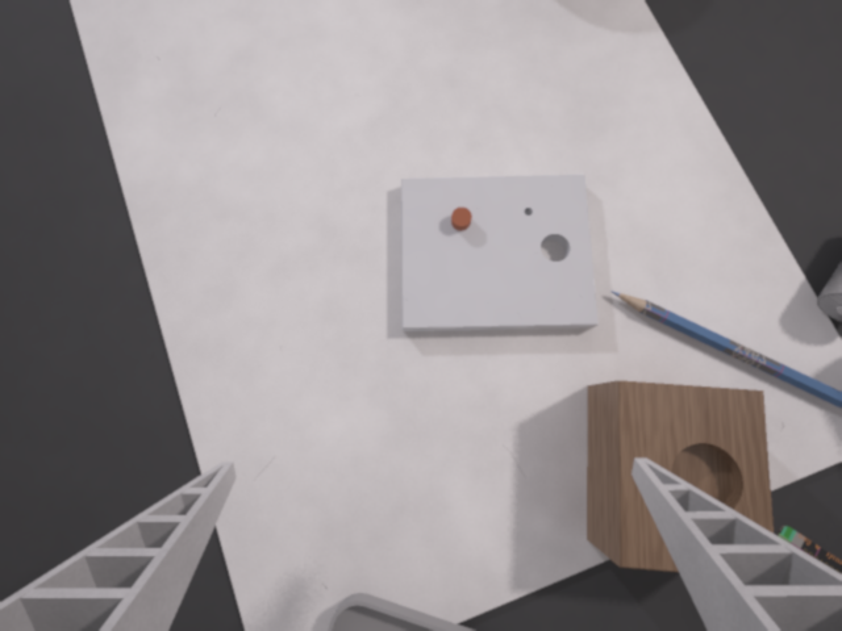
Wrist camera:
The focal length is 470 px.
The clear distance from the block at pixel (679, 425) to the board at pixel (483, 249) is 0.029 metres.
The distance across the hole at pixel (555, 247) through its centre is 0.015 metres.
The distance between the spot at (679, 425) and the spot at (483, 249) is 0.117 metres.
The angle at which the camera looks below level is 78 deg.
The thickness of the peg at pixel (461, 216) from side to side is 0.010 metres.
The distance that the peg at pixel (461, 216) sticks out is 0.007 metres.
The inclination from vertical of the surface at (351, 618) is 90 deg.
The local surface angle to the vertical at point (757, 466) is 90 deg.
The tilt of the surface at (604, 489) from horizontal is 90 deg.
